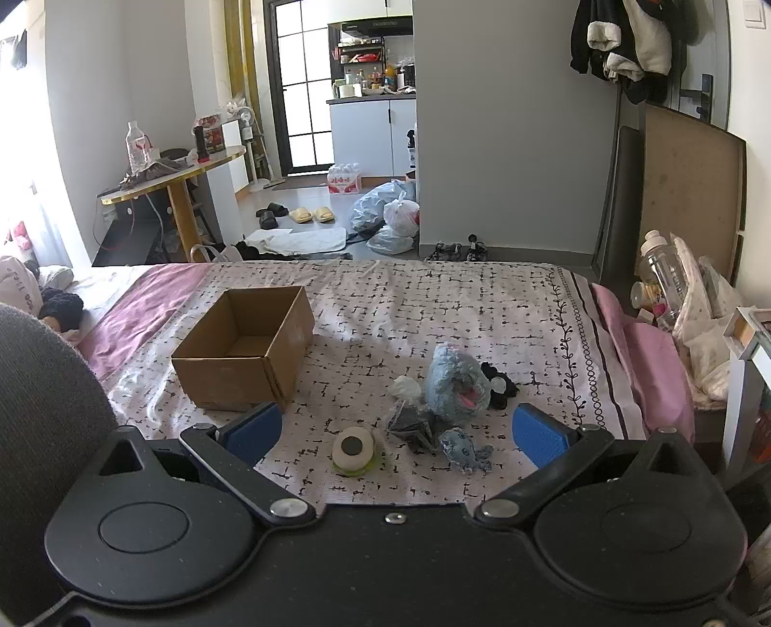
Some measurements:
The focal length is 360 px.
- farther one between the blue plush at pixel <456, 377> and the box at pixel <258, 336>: the box
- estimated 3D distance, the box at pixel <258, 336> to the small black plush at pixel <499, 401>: 17.0 inches
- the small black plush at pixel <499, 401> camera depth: 18.6 inches
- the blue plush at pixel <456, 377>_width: 3.4 inches
